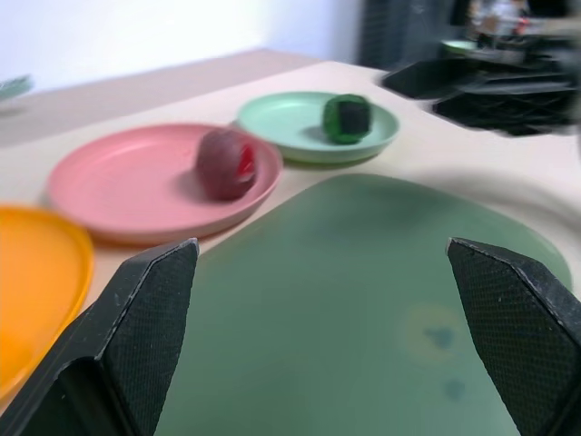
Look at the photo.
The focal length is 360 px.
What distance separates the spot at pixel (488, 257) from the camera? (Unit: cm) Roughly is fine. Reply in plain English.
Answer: 8 centimetres or so.
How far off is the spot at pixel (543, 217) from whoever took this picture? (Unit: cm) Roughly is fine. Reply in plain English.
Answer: Estimated at 31 centimetres.
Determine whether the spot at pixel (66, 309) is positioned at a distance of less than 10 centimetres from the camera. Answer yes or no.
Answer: No
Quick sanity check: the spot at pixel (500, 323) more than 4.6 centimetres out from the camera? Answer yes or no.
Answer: Yes
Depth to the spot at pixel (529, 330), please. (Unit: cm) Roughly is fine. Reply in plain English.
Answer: About 7 centimetres.
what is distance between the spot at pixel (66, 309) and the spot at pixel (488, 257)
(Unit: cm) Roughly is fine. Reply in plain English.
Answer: roughly 22 centimetres
